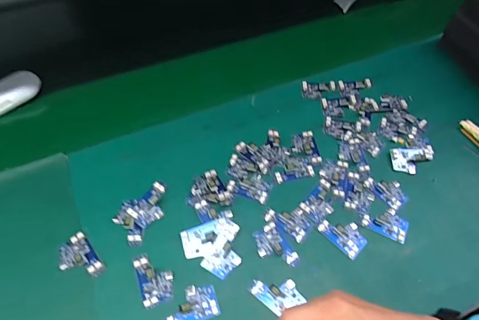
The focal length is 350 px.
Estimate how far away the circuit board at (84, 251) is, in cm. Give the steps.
Endpoints: (58, 265), (105, 265)
True size ≈ 5.3 cm
Size in the image = 105 - 58 = 47 px
Distance from the camera = focal length * true size / size in the image = 350 * 5.3 / 47 = 39.5 cm
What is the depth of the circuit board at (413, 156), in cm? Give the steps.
Endpoints: (391, 162), (433, 158)
True size ≈ 5.9 cm
Size in the image = sqrt((433 - 391)^2 + (162 - 158)^2) = 42 px
Distance from the camera = focal length * true size / size in the image = 350 * 5.9 / 42 = 49.2 cm
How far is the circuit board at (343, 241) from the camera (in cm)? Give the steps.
Endpoints: (324, 220), (360, 252)
True size ≈ 5.9 cm
Size in the image = sqrt((360 - 324)^2 + (252 - 220)^2) = 48 px
Distance from the camera = focal length * true size / size in the image = 350 * 5.9 / 48 = 43.0 cm
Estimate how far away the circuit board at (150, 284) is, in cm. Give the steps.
Endpoints: (144, 254), (157, 305)
True size ≈ 5.9 cm
Size in the image = sqrt((157 - 144)^2 + (305 - 254)^2) = 53 px
Distance from the camera = focal length * true size / size in the image = 350 * 5.9 / 53 = 39.0 cm
